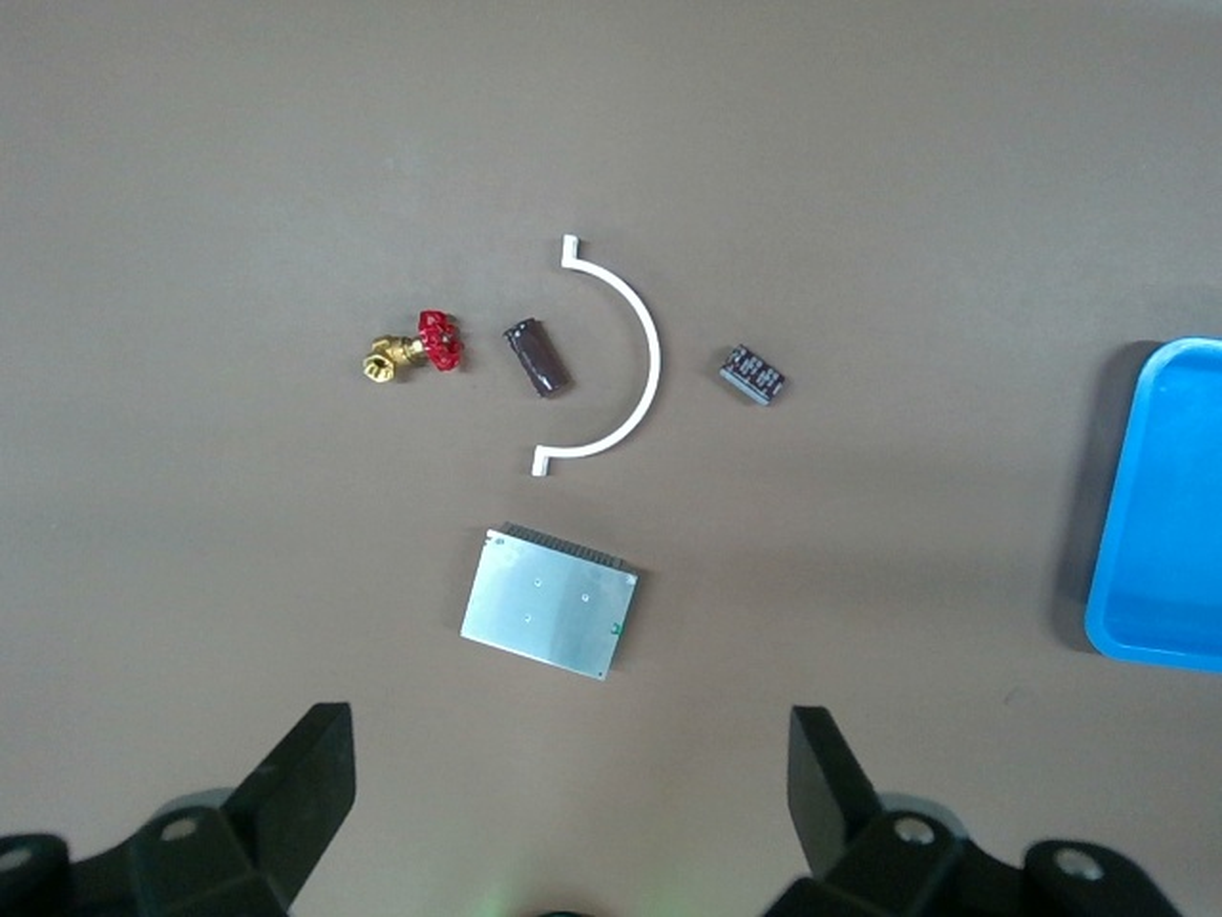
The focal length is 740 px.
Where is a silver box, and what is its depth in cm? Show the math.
Pixel: (548, 597)
Opposite edges: (475, 576), (623, 623)
Span in the image = √((623 − 475)² + (623 − 576)²) = 155 px
True span ≈ 13.0 cm
Distance = focal length × true span ÷ span in the image = 740 × 13.0 ÷ 155 = 62.1 cm
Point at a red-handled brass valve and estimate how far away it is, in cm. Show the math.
Pixel: (434, 344)
Opposite edges: (370, 352), (458, 336)
Span in the image = √((458 − 370)² + (352 − 336)²) = 89 px
True span ≈ 7.4 cm
Distance = focal length × true span ÷ span in the image = 740 × 7.4 ÷ 89 = 61.5 cm
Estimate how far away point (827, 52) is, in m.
0.58
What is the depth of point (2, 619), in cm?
70.4
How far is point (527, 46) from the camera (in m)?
0.59
